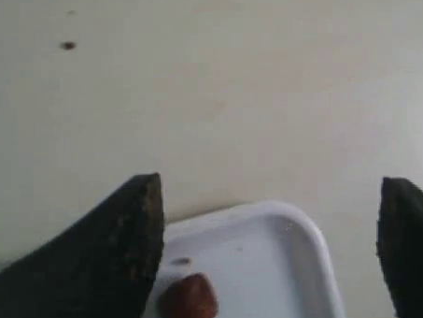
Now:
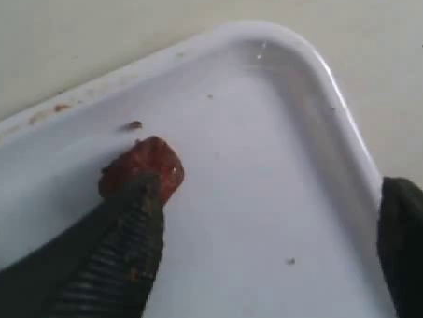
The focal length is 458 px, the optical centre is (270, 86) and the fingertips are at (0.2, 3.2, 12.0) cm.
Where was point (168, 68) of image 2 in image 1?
[222, 224]
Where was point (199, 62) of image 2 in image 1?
[242, 223]
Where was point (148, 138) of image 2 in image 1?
[198, 274]
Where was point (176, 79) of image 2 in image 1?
[223, 232]
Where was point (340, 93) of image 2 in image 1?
[330, 265]
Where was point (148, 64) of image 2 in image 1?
[210, 218]
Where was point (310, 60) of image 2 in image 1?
[314, 236]
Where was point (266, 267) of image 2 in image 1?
out of view
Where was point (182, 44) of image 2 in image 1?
[235, 209]
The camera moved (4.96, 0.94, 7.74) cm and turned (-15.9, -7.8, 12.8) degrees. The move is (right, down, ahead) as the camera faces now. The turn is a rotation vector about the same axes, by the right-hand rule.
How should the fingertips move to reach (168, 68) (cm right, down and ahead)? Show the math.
In image 1: (222, 224)
Lens distortion: small
Without the rotation = (222, 224) rotated by (15.9, 7.8, -12.8) degrees = (302, 94)
Parallax in x = 302 − 168 = 134 px
Pixels from centre = 302 − 270 = 32 px
Depth = (focal length × move right − pixels from centre × move ahead) / parallax = (458 × 4.96 − 32 × 7.74) / 134 = (2271.68 − 247.68) / 134 = 2024 / 134 = 15.1 cm
Right of the camera = (x − centre x) × depth / focal length = (168 − 270) × 15.1 / 458 = -3.4 cm
Down from the camera = (y − centre y) × depth / focal length = (68 − 86) × 15.1 / 458 = -0.6 cm
Offset = (right, down, depth) − fingertips = (-3.4, -0.6, 15.1) − (0.2, 3.2, 12.0) = (-3.6, -3.8, 3.1) cm
Between the fingers? no
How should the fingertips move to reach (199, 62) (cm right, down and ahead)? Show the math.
In image 1: (242, 223)
Lens distortion: small
Without the rotation = (242, 223) rotated by (15.9, 7.8, -12.8) degrees = (320, 89)
Parallax in x = 320 − 199 = 121 px
Pixels from centre = 320 − 270 = 50 px
Depth = (focal length × move right − pixels from centre × move ahead) / parallax = (458 × 4.96 − 50 × 7.74) / 121 = (2271.68 − 387) / 121 = 1884.68 / 121 = 15.6 cm
Right of the camera = (x − centre x) × depth / focal length = (199 − 270) × 15.6 / 458 = -2.4 cm
Down from the camera = (y − centre y) × depth / focal length = (62 − 86) × 15.6 / 458 = -0.8 cm
Offset = (right, down, depth) − fingertips = (-2.4, -0.8, 15.6) − (0.2, 3.2, 12.0) = (-2.6, -4.0, 3.6) cm
Between the fingers? no
